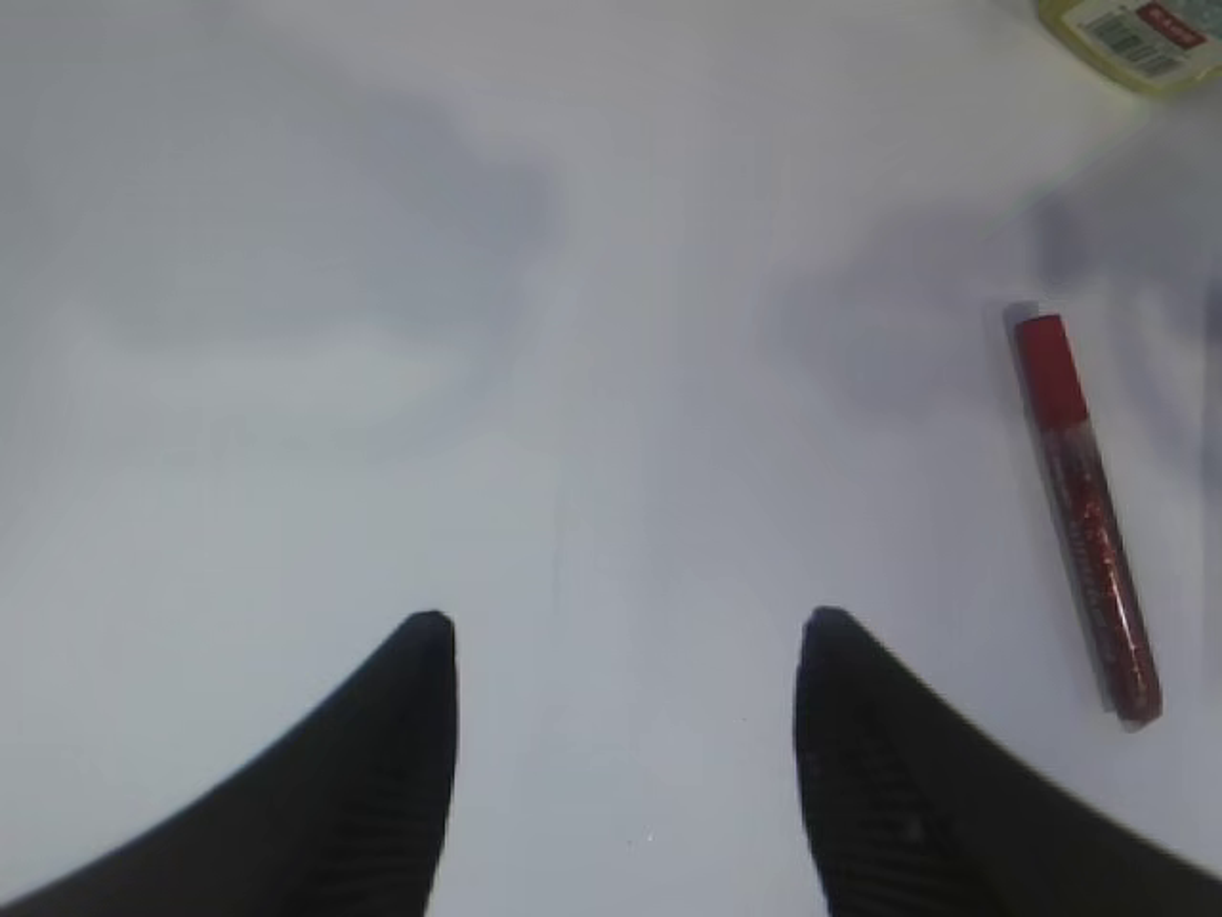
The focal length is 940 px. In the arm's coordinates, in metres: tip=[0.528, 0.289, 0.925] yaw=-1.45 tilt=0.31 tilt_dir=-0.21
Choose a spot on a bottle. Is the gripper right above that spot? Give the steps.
Bottle: at (1159, 46)
Where the gripper would land: (565, 496)
Error right in the picture: about 0.159 m
Error up in the picture: about 0.127 m
Picture right, in the arm's axes = (cos(yaw), sin(yaw)) = (cos(-1.45), sin(-1.45)) = (0.121, -0.993)
Picture up, in the arm's axes = (-sin(yaw), cos(yaw)) = (0.993, 0.121)
Move = error right * picture right + error up * picture up = 0.159 * (0.121, -0.993) + 0.127 * (0.993, 0.121) = (0.145, -0.143) m
Goal = tip + move = (0.528, 0.289) + (0.145, -0.143) = (0.673, 0.146) m
Distance to move = sqrt(0.145^2 + (-0.143)^2) = 0.204 m
Lined up (within 0.02 m)? 0.204 >= 0.02, so no
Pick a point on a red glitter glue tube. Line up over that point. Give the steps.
Red glitter glue tube: at (1054, 390)
Where the gripper would land: (565, 496)
Error right in the picture: about 0.141 m
Error up in the picture: about 0.032 m
Picture right, in the arm's axes = (cos(yaw), sin(yaw)) = (cos(-1.45), sin(-1.45)) = (0.121, -0.993)
Picture up, in the arm's axes = (-sin(yaw), cos(yaw)) = (0.993, 0.121)
Move = error right * picture right + error up * picture up = 0.141 * (0.121, -0.993) + 0.032 * (0.993, 0.121) = (0.049, -0.136) m
Goal = tip + move = (0.528, 0.289) + (0.049, -0.136) = (0.577, 0.153) m
Distance to move = sqrt(0.049^2 + (-0.136)^2) = 0.145 m
Already lined up (within 0.02 m)? 0.145 >= 0.02, so no
